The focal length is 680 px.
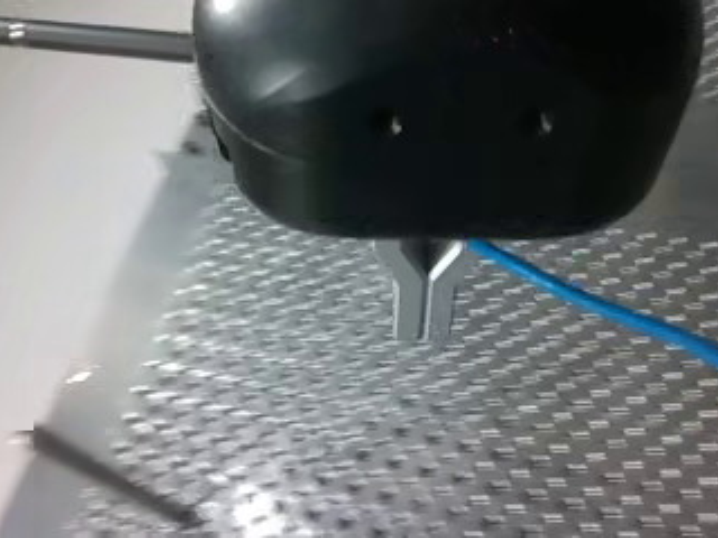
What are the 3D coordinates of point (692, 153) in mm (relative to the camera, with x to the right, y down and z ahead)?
(240, -83, 490)

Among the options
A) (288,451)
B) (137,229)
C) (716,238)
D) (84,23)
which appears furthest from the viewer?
(84,23)

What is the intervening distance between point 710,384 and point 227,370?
0.30 metres

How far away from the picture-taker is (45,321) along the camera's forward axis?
1.648 ft

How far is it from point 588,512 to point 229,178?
13.86 inches

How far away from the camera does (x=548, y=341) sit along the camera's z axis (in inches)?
16.93

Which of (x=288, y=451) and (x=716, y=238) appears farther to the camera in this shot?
(x=716, y=238)

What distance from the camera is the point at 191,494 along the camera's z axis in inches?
16.21

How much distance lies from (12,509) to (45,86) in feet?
1.36

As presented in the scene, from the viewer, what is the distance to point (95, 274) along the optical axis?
0.52 m

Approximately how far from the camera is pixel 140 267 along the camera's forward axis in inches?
19.99

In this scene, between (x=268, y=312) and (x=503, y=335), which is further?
(x=268, y=312)

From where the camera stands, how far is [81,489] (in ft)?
1.39

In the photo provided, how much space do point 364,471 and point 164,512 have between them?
0.402 feet

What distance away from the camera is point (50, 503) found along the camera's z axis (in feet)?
1.39

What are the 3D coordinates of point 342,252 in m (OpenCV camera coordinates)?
(-0.012, -0.012, 0.489)

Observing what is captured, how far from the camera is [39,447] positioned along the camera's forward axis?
44.4 centimetres

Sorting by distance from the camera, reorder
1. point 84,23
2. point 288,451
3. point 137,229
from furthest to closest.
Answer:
point 84,23 > point 137,229 > point 288,451

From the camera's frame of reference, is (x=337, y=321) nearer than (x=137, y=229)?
Yes

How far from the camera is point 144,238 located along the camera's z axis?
1.709 ft

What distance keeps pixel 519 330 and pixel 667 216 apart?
0.14 m

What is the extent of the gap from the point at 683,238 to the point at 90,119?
496 mm

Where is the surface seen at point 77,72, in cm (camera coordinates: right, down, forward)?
(-27.4, -19.1, 67.9)
